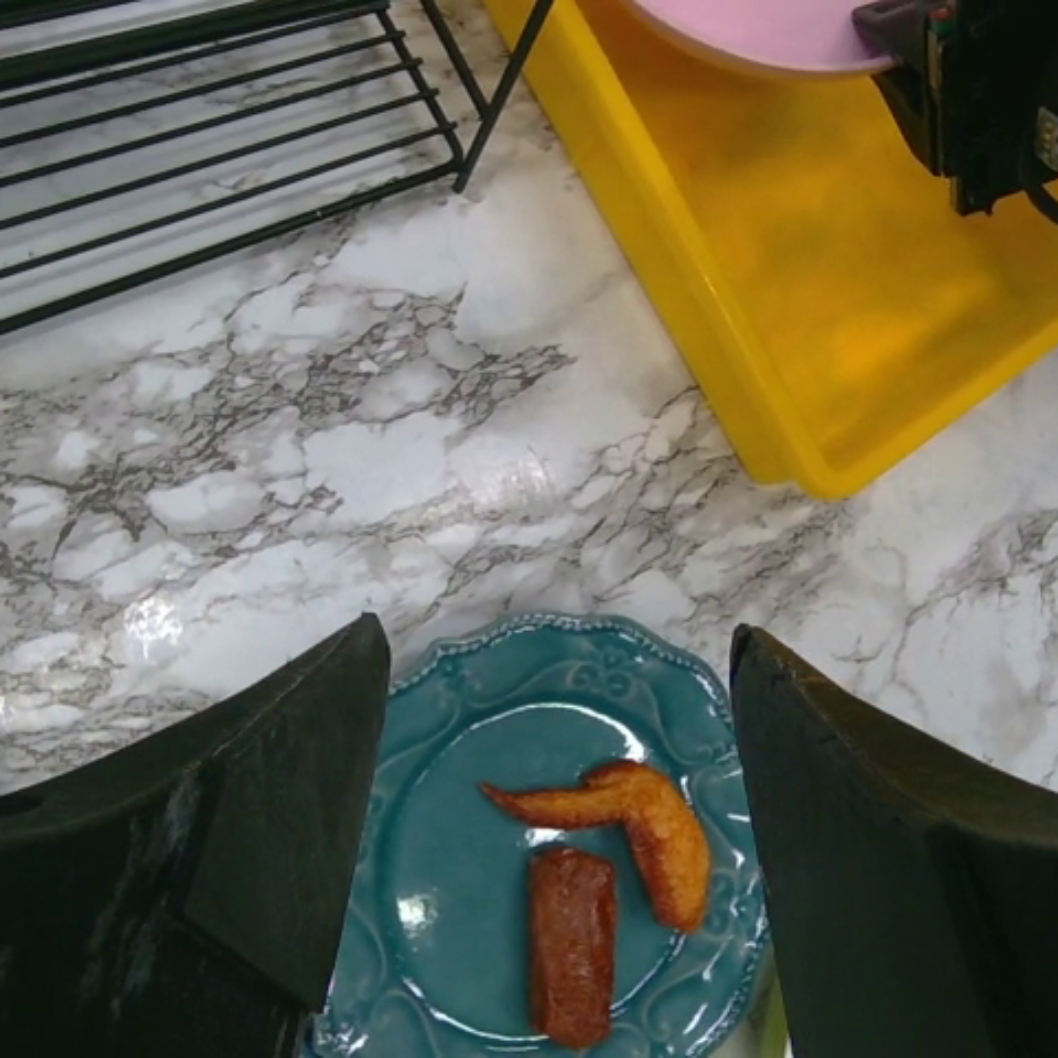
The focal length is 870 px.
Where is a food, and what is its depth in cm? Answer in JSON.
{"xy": [571, 882], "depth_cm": 33.6}
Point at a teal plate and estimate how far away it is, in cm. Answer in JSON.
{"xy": [519, 706], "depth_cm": 35.1}
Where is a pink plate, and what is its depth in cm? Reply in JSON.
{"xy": [779, 34], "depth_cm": 34.0}
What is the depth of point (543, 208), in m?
0.394
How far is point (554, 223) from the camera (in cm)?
39.5
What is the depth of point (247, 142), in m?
0.345
